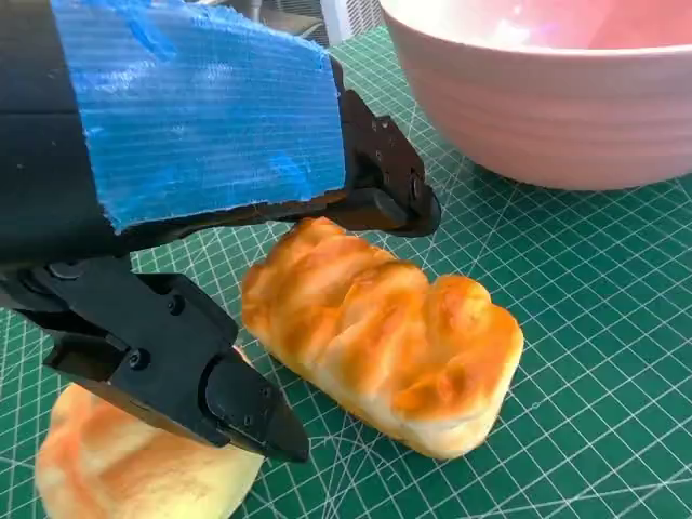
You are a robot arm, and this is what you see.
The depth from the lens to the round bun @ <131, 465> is 12.6 centimeters.
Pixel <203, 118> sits 6.1 centimeters from the camera.
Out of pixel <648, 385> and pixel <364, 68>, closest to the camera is pixel <648, 385>.
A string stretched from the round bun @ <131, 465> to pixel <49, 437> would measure 4.0 centimeters.
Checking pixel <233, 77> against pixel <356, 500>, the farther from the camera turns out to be pixel <356, 500>.
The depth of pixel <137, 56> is 5.4 centimeters.
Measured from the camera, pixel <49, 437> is 14.2 centimeters away.
